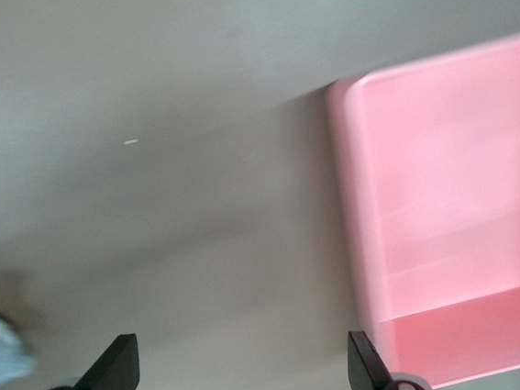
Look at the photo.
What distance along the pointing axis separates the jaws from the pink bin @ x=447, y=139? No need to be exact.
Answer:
21 cm.
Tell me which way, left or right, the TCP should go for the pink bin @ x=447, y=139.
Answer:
Right.
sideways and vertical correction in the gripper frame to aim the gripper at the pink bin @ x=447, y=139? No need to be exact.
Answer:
20 cm to the right, then 11 cm up.
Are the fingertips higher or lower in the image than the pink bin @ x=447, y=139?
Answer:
Lower.
